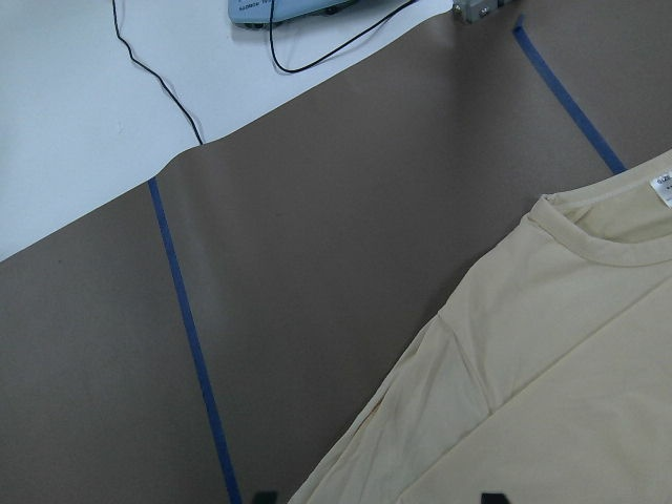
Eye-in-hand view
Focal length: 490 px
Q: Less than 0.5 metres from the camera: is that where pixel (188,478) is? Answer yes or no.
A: yes
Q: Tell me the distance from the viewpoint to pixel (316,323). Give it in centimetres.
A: 43.1
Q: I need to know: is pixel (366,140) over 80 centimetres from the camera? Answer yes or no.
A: no
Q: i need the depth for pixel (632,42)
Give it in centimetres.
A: 42.2
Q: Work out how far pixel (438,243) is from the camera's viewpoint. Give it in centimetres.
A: 42.0
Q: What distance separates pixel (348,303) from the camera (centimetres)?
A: 42.7
